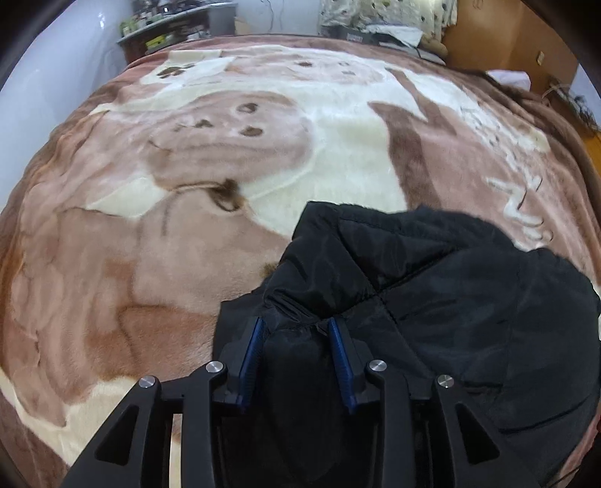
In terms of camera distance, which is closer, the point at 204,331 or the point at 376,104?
the point at 204,331

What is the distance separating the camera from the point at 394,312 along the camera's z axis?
5.47 inches

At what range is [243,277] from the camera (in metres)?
0.193

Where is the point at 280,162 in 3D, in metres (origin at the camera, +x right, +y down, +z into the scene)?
(-0.020, -0.111, 0.240)

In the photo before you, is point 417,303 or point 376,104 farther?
point 376,104

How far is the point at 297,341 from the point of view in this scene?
0.120 metres

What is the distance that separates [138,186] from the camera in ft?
0.708

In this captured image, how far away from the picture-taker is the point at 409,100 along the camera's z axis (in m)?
0.351

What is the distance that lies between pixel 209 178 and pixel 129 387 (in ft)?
0.732

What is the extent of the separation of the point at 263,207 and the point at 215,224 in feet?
0.162

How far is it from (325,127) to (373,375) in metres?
0.301

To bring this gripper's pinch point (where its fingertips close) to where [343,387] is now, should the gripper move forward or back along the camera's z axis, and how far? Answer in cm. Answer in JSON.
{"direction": "back", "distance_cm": 5.2}

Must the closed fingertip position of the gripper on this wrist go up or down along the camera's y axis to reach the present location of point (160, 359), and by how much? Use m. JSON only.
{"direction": "down", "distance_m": 0.046}

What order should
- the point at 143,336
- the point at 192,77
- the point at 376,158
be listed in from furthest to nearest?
the point at 192,77 > the point at 376,158 > the point at 143,336

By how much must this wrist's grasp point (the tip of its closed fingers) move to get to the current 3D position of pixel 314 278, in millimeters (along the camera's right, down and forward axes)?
(10, -25, 7)

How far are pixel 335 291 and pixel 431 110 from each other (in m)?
0.460

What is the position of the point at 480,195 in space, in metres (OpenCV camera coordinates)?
(0.262, -0.097, 0.247)

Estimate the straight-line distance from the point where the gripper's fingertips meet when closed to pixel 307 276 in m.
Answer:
0.028

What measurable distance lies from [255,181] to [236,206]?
3.6cm

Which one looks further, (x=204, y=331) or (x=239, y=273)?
(x=239, y=273)

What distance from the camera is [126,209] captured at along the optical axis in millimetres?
202

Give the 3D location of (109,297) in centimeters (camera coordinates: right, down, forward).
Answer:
(-18.2, 3.4, 16.7)

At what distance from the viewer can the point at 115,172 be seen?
22.3 centimetres

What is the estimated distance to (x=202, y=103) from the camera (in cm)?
30.0

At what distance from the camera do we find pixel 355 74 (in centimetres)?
39.7

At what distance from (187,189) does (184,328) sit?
0.145m

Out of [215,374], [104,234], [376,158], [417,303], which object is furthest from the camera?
[376,158]
